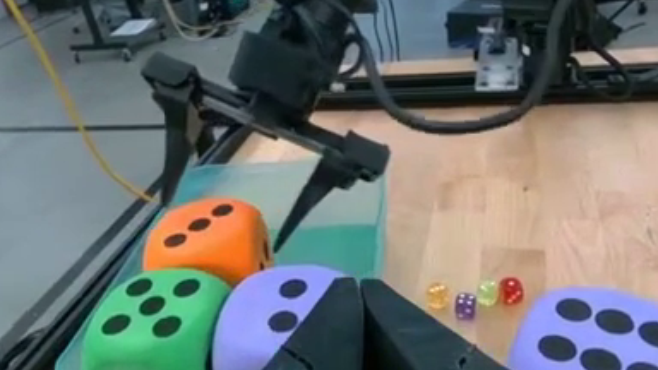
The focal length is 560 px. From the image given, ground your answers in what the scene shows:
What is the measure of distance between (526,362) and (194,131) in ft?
0.862

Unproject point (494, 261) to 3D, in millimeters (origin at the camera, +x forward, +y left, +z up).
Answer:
(446, -131, -61)

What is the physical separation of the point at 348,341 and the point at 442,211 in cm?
44.9

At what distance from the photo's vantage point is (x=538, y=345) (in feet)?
0.884

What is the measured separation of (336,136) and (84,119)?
336.4 centimetres

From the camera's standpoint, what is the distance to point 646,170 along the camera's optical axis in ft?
1.724

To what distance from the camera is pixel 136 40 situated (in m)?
4.508

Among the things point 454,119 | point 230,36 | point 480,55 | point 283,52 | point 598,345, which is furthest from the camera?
point 230,36

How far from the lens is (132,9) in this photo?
476.8 centimetres

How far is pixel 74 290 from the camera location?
1913 millimetres

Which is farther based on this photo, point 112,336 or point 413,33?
point 413,33

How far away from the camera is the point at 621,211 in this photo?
0.478 metres

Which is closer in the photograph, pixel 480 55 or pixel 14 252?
pixel 480 55

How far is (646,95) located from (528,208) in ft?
0.863

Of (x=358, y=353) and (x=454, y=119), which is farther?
(x=454, y=119)

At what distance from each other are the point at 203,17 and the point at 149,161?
2405 millimetres

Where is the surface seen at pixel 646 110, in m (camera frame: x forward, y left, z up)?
(0.624, -0.349, 0.082)

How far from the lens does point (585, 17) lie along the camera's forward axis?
652 millimetres

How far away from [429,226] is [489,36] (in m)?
0.433

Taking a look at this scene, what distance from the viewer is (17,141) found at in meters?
3.233

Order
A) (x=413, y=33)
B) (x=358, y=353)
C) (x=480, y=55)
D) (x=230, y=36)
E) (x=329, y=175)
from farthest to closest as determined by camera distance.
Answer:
(x=230, y=36)
(x=413, y=33)
(x=480, y=55)
(x=329, y=175)
(x=358, y=353)

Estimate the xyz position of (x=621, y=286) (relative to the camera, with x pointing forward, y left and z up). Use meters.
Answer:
(0.403, -0.209, -0.073)

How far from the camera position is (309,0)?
0.385 metres
